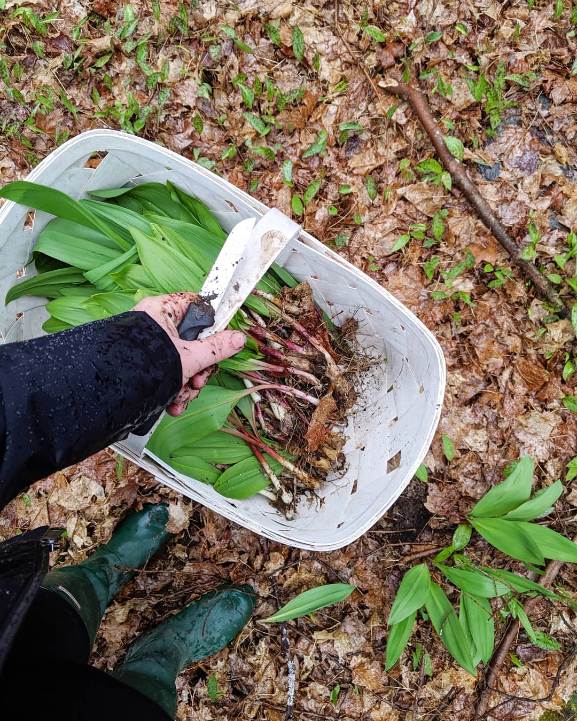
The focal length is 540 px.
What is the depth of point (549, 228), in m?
0.935
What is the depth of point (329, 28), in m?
0.940
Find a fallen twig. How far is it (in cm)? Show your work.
Pixel: (474, 193)
Edges: (391, 78), (569, 318)
Size in the image = √((569 − 391)² + (318 − 78)²) = 299 px
True size ≈ 51.3 cm
Distance from the camera = focal length × true size ÷ size in the image = 540 × 51.3 ÷ 299 = 92.6 cm
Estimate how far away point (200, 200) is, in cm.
84.4
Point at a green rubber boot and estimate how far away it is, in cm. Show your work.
Pixel: (107, 564)
Edges: (70, 604), (166, 509)
Size in the image = √((166 − 70)² + (604 − 509)²) = 135 px
True size ≈ 22.0 cm
Distance from the camera = focal length × true size ÷ size in the image = 540 × 22.0 ÷ 135 = 88.0 cm
